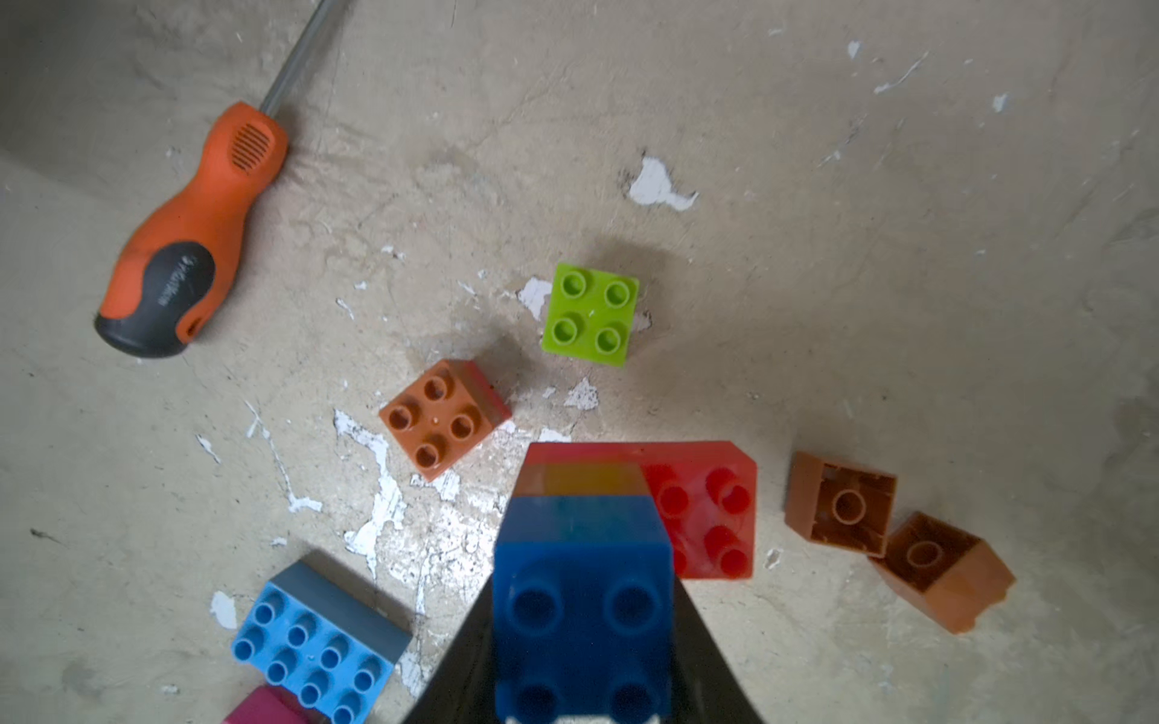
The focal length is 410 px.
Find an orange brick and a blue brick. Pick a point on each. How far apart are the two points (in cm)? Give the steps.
Orange brick: at (448, 411), depth ≈ 15.1 cm
Blue brick: at (323, 647), depth ≈ 16.9 cm
Offset in the image plane ≈ 11.1 cm
Depth offset = 16.9 − 15.1 = 1.8 cm
Total distance = √(offset in the image plane² + depth offset²) = √(11.1² + 1.8²) = 11.2 cm
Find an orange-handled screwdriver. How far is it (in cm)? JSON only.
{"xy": [175, 269], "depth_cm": 16.4}
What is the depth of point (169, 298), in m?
0.17
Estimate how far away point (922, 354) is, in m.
0.19
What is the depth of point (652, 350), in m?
0.19
